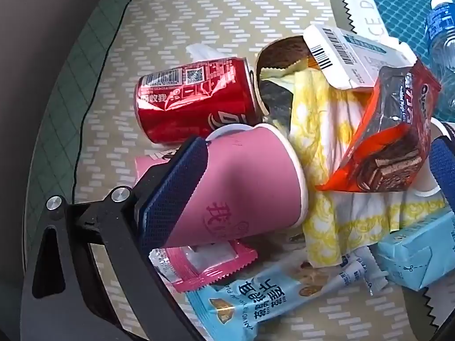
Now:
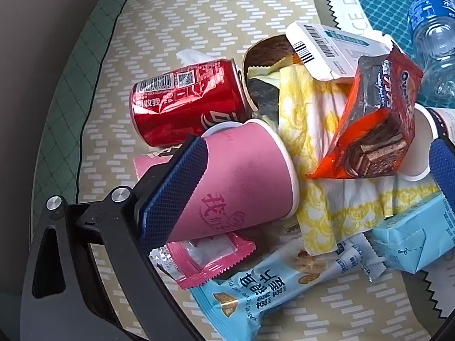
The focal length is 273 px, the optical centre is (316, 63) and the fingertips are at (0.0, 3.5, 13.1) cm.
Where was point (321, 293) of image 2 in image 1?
[320, 304]
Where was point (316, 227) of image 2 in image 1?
[321, 239]
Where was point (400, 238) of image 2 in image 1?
[406, 255]
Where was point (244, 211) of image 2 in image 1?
[249, 221]
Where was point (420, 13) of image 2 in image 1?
[439, 23]
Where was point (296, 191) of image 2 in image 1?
[305, 202]
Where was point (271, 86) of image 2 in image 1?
[284, 89]
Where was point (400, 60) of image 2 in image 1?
[422, 73]
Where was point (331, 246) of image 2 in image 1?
[336, 259]
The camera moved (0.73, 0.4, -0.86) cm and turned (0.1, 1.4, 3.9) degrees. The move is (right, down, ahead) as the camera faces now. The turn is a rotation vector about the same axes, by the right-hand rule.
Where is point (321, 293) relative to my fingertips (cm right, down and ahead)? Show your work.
Same point in image 1: (320, 304)
Lens distortion: too large to triangulate
Depth by eye ≈ 14.9 cm
Right of the camera ≈ 0.4 cm
Down from the camera ≈ 17.0 cm
From the fingertips = (right, down, depth) - fingertips = (0.4, 17.0, 14.9) - (0.0, 3.5, 13.1) = (0.4, 13.5, 1.8) cm
Would the fingertips close on that exact spot? no
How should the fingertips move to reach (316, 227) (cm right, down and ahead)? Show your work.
Same point in image 1: (321, 239)
Lens distortion: too large to triangulate
Depth by eye ≈ 15.0 cm
Right of the camera ≈ 0.0 cm
Down from the camera ≈ 10.3 cm
From the fingertips = (right, down, depth) - fingertips = (0.0, 10.3, 15.0) - (0.0, 3.5, 13.1) = (0.0, 6.8, 1.9) cm
Would the fingertips close on that exact spot? no
